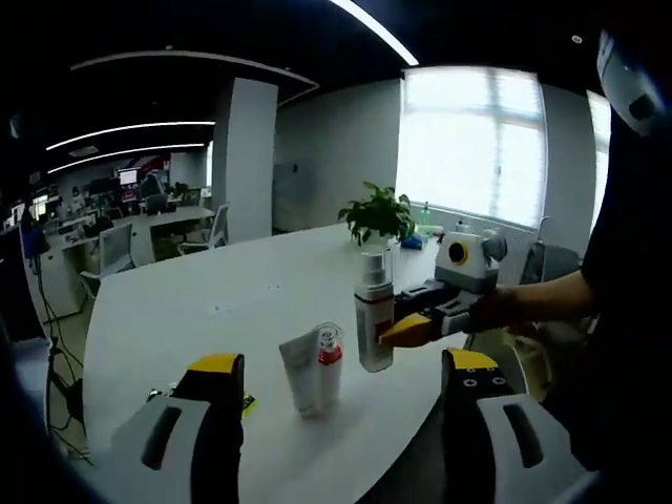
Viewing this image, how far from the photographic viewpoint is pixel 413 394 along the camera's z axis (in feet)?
1.15

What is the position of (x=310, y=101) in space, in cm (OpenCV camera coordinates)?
(-51.6, -257.7, 316.0)

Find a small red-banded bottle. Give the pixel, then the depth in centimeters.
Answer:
(330, 362), 29.3 centimeters

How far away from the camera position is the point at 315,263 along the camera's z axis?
976 millimetres

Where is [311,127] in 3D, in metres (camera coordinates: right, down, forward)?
(-0.480, -2.051, 3.251)

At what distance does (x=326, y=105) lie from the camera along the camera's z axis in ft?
9.77

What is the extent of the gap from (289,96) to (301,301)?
4.13m

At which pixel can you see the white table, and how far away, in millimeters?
(189, 305), 568 millimeters

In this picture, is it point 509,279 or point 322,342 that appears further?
point 509,279

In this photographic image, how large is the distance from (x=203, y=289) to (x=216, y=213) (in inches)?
50.13

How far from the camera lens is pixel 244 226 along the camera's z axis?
296.6 cm

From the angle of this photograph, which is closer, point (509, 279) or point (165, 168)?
point (509, 279)

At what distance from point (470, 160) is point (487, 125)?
0.48 m

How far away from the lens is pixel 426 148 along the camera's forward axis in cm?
226.8

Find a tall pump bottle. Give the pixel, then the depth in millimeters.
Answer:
[373, 313], 175 millimeters

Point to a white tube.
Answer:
(305, 369)

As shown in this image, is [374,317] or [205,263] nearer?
[374,317]

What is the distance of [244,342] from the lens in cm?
46.4

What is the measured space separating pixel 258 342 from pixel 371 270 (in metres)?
0.42

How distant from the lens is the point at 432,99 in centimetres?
202.9

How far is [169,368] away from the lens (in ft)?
1.08

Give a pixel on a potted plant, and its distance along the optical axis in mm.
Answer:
(379,215), 1081 mm
